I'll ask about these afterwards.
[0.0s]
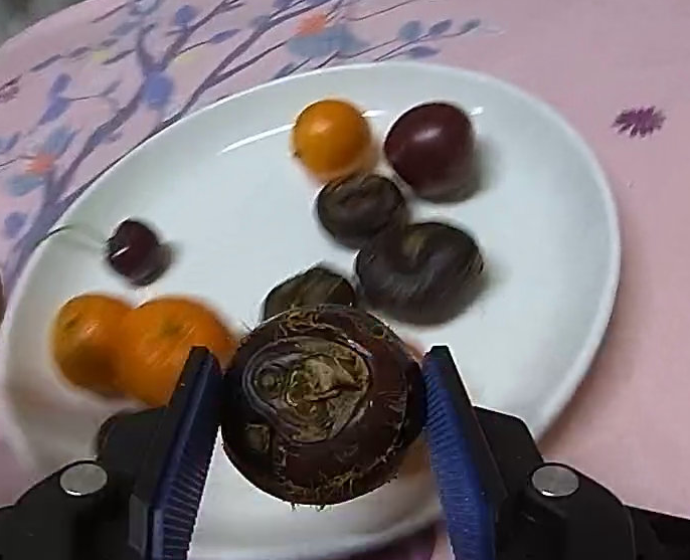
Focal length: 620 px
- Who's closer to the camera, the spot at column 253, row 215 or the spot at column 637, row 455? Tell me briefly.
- The spot at column 637, row 455 is nearer the lens.
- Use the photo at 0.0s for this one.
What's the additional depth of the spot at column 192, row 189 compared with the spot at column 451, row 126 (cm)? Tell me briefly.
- Around 7.2 cm, I think.
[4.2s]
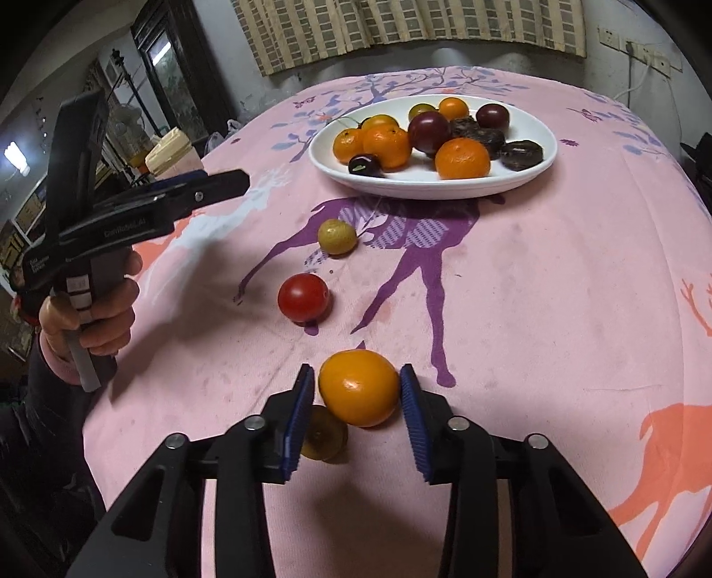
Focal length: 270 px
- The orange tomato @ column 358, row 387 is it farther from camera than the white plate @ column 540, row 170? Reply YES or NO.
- NO
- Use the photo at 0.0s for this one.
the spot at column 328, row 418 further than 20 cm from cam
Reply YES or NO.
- NO
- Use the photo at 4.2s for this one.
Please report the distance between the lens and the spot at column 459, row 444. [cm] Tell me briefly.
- The spot at column 459, row 444 sits about 7.0 cm away.
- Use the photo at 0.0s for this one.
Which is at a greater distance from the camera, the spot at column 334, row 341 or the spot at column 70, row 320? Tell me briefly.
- I think the spot at column 70, row 320.
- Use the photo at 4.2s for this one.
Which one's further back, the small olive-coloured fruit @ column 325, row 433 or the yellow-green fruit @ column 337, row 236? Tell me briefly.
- My answer is the yellow-green fruit.
